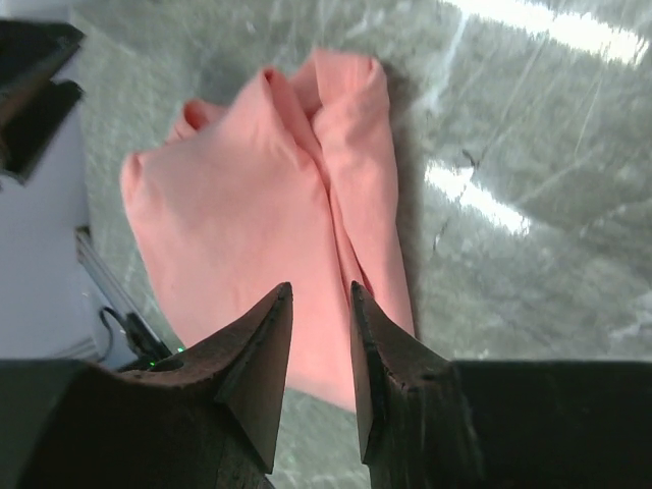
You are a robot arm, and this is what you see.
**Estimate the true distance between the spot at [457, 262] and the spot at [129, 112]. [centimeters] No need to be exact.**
38 centimeters.

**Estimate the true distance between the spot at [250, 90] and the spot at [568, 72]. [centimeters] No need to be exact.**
15 centimeters.

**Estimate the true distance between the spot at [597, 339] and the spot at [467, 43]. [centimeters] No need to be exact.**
14 centimeters.

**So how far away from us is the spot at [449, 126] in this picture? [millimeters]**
194 millimeters.

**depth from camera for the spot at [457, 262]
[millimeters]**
212 millimeters.

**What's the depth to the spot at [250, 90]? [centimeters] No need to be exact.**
22 centimeters.

